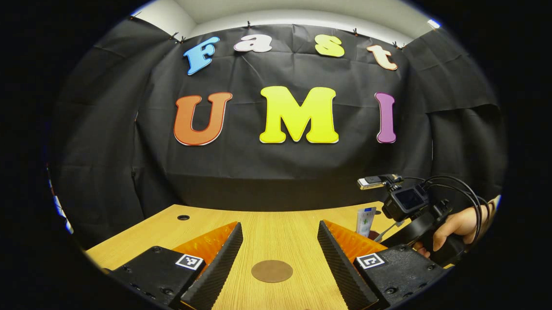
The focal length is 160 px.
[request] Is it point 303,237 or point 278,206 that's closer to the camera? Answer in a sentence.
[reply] Between point 303,237 and point 278,206, the one that comes first in depth is point 303,237.
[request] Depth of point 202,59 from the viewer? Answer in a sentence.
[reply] The scene depth at point 202,59 is 63.0 cm.
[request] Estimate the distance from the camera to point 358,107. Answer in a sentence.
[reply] Point 358,107 has a depth from the camera of 65.4 cm.
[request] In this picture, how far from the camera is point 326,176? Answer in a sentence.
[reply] Measured from the camera, point 326,176 is 66.3 cm away.
